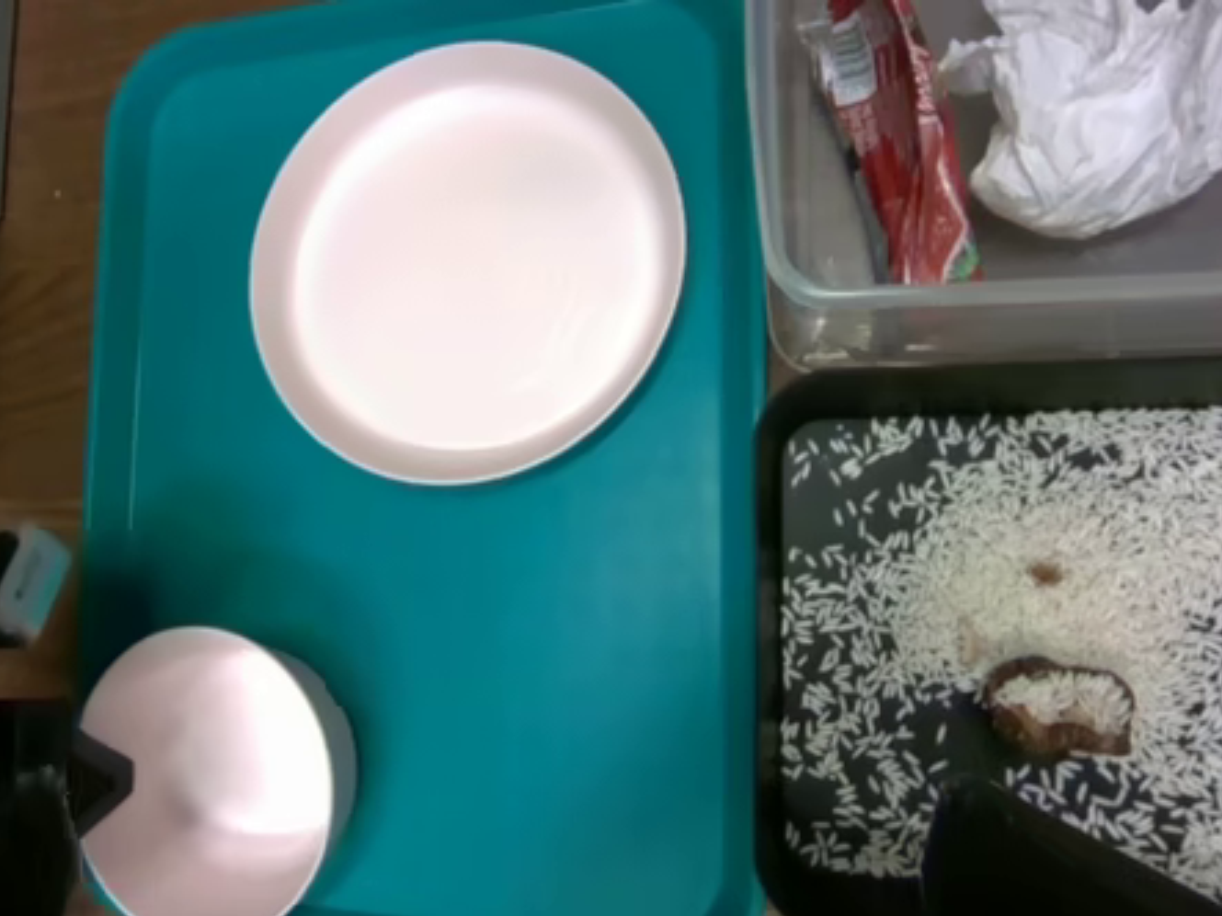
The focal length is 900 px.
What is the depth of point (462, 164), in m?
0.39
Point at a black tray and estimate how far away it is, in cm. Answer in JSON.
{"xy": [773, 721], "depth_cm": 32.8}
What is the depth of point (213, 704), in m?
0.38
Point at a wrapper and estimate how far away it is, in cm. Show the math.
Location: (895, 153)
Edge pixels: (854, 155), (950, 121)
Size in pixels = sqrt((950 - 854)^2 + (155 - 121)^2) = 102 px
True size ≈ 3.6 cm
Distance from the camera = focal length * true size / size in pixels = 900 * 3.6 / 102 = 31.8 cm
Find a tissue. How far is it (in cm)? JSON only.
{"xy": [1099, 103], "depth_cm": 27.5}
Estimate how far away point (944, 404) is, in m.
0.32
